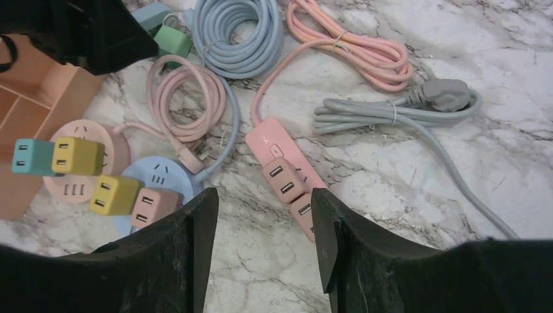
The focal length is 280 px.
[request] Is it untrue that the teal plug seen at [33, 153] is not right of the round blue socket seen at [162, 173]?
[reply] no
[request] If you number the objects in this photo along a horizontal line so that the round blue socket seen at [162, 173] gets a larger number than the teal plug seen at [33, 153], do you start counting from the left or right?
[reply] left
